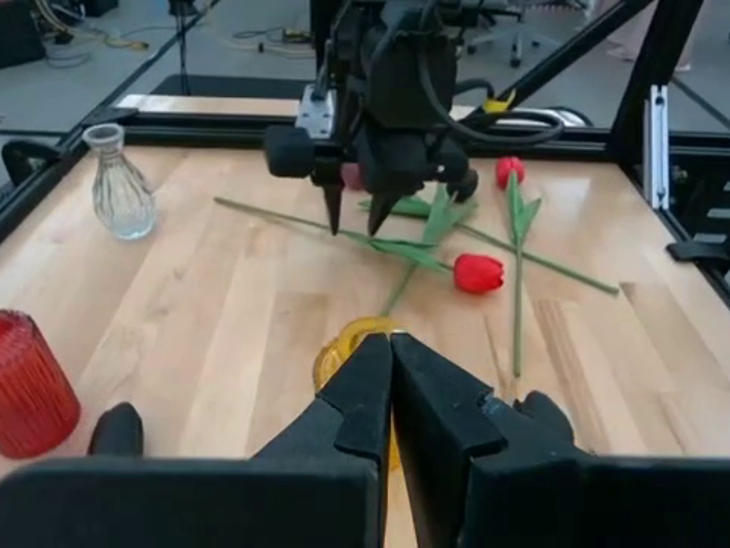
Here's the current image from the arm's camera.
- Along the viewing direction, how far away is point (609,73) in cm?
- 339.0cm
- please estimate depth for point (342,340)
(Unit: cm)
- 29.0cm
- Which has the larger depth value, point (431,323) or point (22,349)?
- point (431,323)
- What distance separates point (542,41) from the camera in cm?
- 360.1cm
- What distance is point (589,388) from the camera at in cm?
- 39.1cm
